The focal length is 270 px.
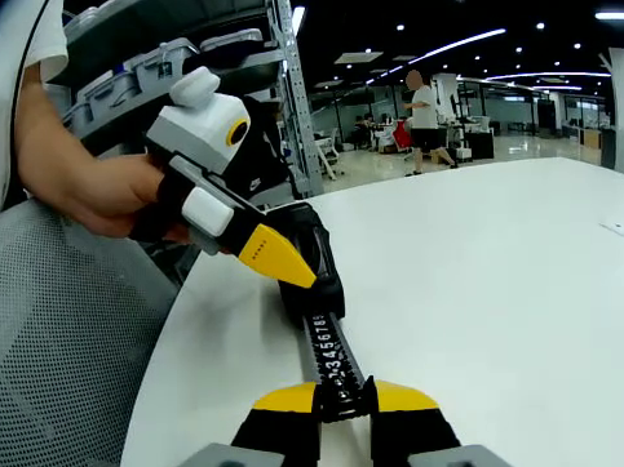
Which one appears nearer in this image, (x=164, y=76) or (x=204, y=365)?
(x=204, y=365)

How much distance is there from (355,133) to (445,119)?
219.8 cm

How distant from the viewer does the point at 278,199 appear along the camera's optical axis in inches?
42.13

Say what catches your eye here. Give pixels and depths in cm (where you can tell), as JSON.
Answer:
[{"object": "blade", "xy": [332, 363], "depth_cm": 12.5}, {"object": "case", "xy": [306, 254]}, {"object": "mesh chair", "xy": [20, 348]}]

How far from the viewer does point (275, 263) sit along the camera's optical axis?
175mm

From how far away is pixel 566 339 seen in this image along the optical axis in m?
0.117

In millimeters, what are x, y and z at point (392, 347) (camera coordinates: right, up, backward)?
(54, -79, -171)

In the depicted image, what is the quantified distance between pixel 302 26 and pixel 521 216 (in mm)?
4753

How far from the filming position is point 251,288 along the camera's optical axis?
0.294 metres

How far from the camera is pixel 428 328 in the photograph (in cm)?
17.8

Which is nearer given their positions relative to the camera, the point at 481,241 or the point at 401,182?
the point at 481,241

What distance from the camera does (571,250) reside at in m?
0.202

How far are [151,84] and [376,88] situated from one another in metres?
6.082

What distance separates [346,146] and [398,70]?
2.353 meters

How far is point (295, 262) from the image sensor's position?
17.7cm

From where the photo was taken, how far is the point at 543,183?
0.420 metres

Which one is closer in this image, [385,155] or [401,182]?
[401,182]

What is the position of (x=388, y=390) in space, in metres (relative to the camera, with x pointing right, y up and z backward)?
(0.028, -0.060, -0.089)
